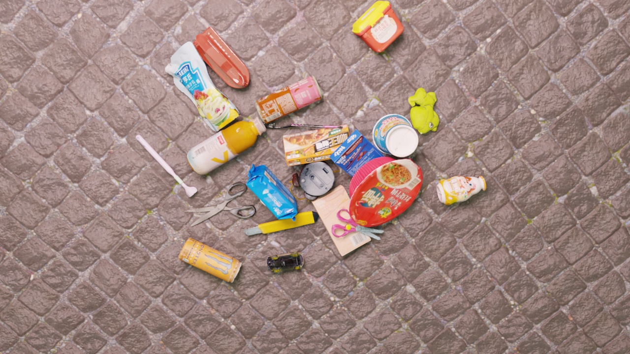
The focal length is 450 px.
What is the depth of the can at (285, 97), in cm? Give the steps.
Endpoints: (258, 114), (319, 86)
Actual span ≈ 15.1 cm
Apparent span = √((319 − 258)² + (114 − 86)²) = 67 px
Distance = focal length × actual span / apparent span = 450 × 15.1 / 67 = 101.4 cm
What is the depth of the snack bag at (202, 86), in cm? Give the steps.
Endpoints: (175, 52), (225, 126)
Actual span ≈ 20.0 cm
Apparent span = √((225 − 175)² + (126 − 52)²) = 89 px
Distance = focal length × actual span / apparent span = 450 × 20.0 / 89 = 101.1 cm
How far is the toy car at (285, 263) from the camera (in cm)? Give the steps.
Endpoints: (267, 265), (303, 259)
Actual span ≈ 9.1 cm
Apparent span = √((303 − 267)² + (265 − 259)²) = 36 px
Distance = focal length × actual span / apparent span = 450 × 9.1 / 36 = 113.8 cm
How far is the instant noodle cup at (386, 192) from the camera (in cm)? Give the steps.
Endpoints: (348, 189), (420, 189)
Actual span ≈ 16.4 cm
Apparent span = 420 − 348 = 72 px
Distance = focal length × actual span / apparent span = 450 × 16.4 / 72 = 102.5 cm
